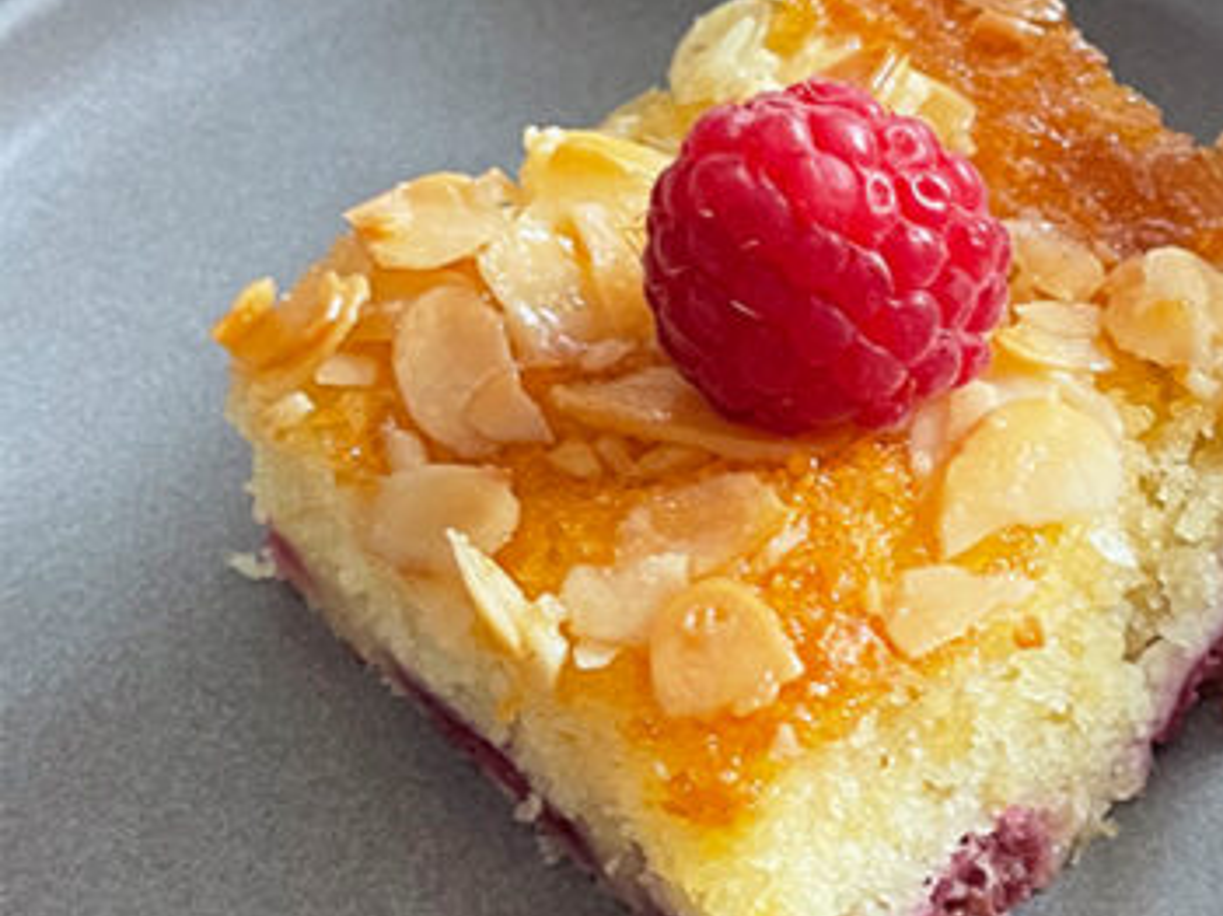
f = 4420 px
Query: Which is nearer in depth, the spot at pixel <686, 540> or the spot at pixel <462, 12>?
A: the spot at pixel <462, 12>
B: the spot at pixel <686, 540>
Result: B: the spot at pixel <686, 540>
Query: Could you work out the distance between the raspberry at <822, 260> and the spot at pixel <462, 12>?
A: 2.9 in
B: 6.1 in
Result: A: 2.9 in
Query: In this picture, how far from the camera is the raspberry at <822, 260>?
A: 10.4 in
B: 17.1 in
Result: A: 10.4 in
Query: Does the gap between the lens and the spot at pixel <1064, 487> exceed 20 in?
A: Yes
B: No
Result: B: No
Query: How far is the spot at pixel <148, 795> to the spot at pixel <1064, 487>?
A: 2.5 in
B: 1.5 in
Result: A: 2.5 in
